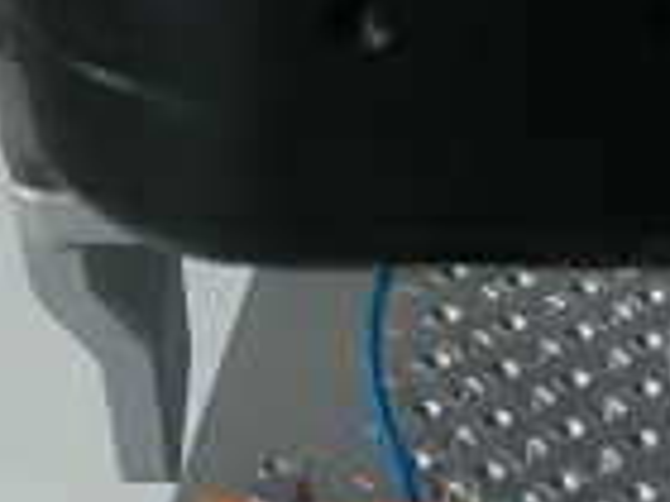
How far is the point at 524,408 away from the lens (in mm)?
406

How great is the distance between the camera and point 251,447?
395 millimetres

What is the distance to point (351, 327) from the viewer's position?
0.432 metres

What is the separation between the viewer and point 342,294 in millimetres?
443

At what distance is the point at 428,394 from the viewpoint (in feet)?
1.346

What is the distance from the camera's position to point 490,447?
395mm

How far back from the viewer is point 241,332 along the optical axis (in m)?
0.430

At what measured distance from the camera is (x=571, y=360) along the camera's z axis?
0.422 m

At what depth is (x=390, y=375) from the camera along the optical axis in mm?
417
